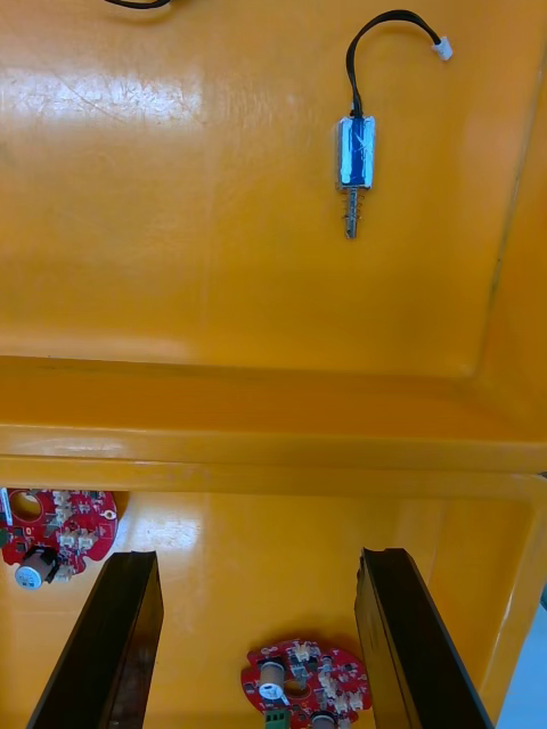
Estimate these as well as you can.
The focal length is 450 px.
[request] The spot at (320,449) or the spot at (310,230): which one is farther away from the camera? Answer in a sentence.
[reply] I think the spot at (310,230).
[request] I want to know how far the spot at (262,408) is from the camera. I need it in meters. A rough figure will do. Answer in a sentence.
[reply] It's about 0.20 meters away.
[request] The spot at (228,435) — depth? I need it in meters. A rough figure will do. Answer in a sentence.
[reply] The spot at (228,435) sits about 0.18 meters away.
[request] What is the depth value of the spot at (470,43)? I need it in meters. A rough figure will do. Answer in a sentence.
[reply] The depth is 0.20 meters.
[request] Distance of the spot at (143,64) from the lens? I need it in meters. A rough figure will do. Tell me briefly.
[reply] 0.20 meters.
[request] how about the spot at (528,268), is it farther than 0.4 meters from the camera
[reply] Nope
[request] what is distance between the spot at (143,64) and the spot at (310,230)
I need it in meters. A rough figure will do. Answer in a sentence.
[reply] They're about 0.11 meters apart.
